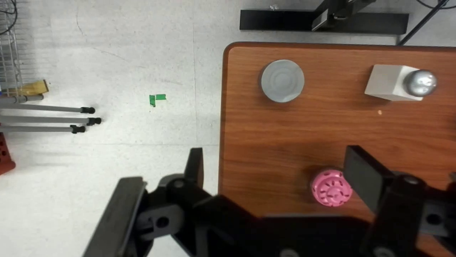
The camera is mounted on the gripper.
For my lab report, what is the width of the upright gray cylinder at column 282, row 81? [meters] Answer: Looks like 0.044 meters.
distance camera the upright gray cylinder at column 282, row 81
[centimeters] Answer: Its depth is about 26.8 centimeters.
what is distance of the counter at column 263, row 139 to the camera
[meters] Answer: About 0.341 meters from the camera.
